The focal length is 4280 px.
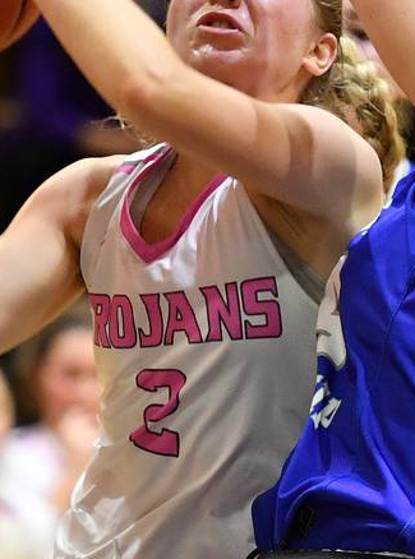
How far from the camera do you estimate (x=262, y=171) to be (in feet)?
17.5

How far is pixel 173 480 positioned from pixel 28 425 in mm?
7082

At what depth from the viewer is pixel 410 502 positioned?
5.19 m

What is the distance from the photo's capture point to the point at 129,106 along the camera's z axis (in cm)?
511

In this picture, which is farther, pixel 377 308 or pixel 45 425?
pixel 45 425

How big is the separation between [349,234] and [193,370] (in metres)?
0.31

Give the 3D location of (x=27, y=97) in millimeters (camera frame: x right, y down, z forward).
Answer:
(-647, -654, 15377)

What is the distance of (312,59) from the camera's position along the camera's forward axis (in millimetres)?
6166

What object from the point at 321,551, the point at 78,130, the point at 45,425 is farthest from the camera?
the point at 78,130

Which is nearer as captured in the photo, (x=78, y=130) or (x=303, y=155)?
(x=303, y=155)

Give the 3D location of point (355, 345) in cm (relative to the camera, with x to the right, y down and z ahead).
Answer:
(19, 8, 536)

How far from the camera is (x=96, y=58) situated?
5.18 m

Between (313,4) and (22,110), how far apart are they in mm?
9416

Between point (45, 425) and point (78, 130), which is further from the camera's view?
point (78, 130)

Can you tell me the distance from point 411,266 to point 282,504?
343mm

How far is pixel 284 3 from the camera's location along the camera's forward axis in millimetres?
6028

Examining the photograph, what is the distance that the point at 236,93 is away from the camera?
5.29 m

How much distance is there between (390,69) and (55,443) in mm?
6715

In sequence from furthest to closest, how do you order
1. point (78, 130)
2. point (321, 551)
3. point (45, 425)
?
point (78, 130) → point (45, 425) → point (321, 551)

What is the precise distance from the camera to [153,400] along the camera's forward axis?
5.94 meters

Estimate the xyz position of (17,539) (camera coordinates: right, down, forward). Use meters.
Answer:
(-0.50, 0.68, 11.22)

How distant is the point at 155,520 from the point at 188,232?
1.32 feet

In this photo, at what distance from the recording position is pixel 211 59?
593 centimetres
